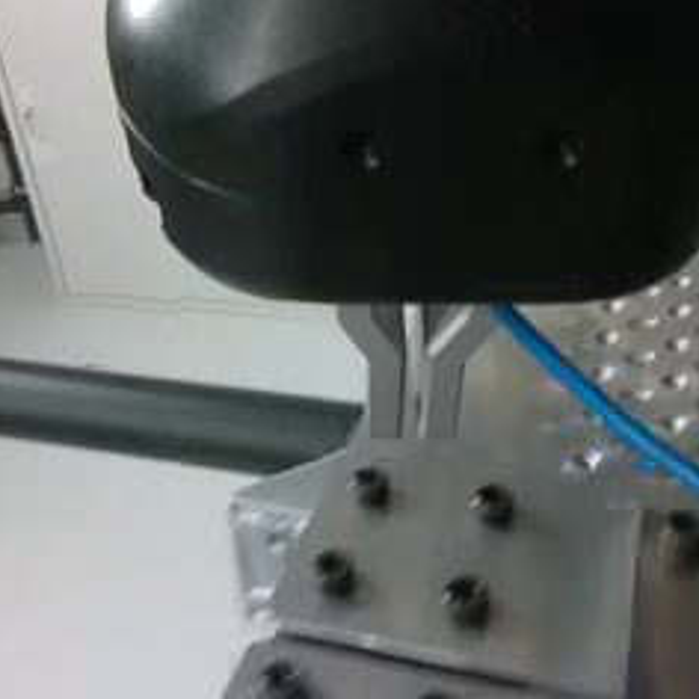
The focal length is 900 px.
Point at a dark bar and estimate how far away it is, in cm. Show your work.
Pixel: (223, 427)
Endpoints: (25, 438), (34, 364)
Size in pixels = sqrt((34 - 25)^2 + (438 - 364)^2) = 75 px
Actual size: about 2.7 cm
Distance = focal length * actual size / size in pixels = 900 * 2.7 / 75 = 32.4 cm
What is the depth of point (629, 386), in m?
0.257
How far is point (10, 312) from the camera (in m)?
1.737
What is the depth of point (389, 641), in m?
0.188
